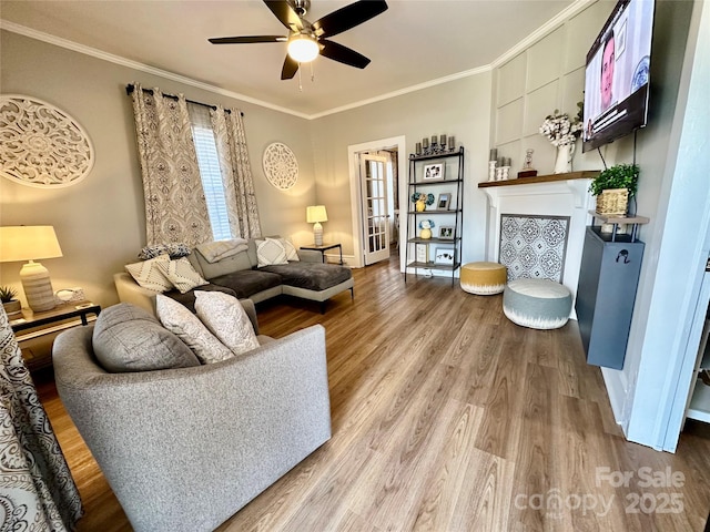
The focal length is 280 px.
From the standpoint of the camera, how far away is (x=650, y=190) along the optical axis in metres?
1.48

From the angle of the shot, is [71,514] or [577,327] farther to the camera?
[577,327]

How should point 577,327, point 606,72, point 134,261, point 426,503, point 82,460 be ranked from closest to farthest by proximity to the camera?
point 426,503, point 82,460, point 606,72, point 577,327, point 134,261

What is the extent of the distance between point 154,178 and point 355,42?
2.52m

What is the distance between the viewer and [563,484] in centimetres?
121

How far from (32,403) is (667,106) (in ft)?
9.36

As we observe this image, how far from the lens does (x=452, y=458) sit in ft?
4.45

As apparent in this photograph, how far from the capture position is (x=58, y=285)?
259cm

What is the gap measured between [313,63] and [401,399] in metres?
3.47

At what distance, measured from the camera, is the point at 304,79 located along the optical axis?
3.55 meters

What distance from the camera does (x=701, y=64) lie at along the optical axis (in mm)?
1067

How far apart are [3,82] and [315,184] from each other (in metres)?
3.72

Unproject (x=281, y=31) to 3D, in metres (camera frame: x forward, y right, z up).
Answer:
(2.59, -0.68, 2.15)

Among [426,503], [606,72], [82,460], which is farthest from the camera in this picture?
[606,72]

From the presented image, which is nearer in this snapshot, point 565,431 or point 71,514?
point 71,514

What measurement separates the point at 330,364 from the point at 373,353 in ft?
1.22

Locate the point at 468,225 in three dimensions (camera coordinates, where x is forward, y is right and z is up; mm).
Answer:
(4012, 1611, 574)

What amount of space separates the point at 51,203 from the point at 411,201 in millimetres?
4084

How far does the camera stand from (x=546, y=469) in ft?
4.19

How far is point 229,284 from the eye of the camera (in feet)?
9.80

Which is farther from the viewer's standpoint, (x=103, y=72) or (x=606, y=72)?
(x=103, y=72)

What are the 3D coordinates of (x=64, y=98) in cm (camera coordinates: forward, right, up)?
(254, -260, 150)

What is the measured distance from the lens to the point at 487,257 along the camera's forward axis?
3893mm
